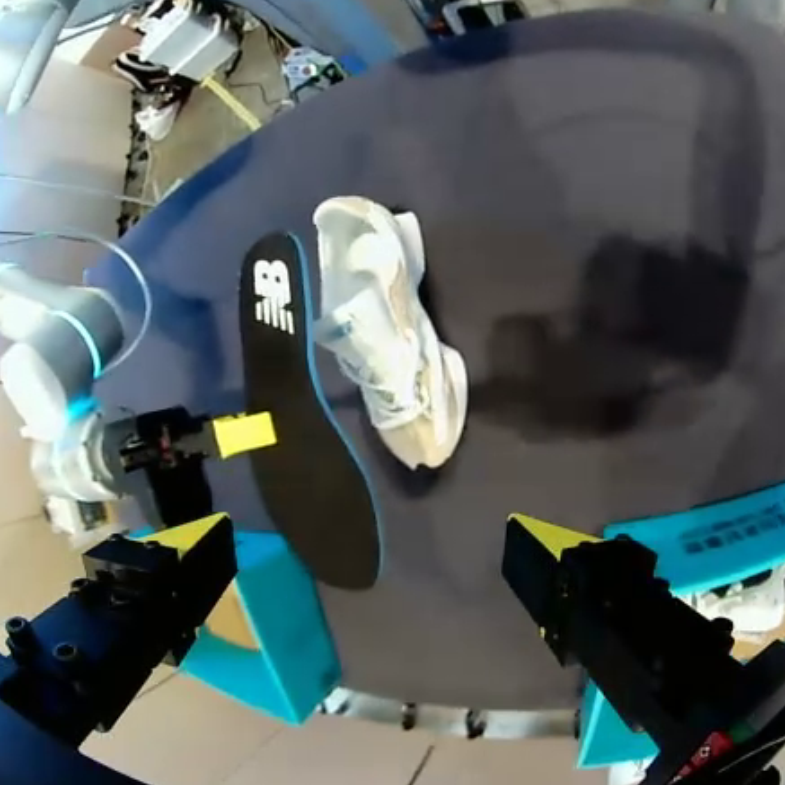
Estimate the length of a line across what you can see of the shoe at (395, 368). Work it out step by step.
Real span ≈ 27.1 cm
Edges: (339, 197), (428, 467)
Apparent span = √((428 - 339)² + (467 - 197)²) = 284 px
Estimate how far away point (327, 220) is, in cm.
34.0
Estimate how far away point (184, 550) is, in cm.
7.6
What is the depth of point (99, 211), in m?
1.77
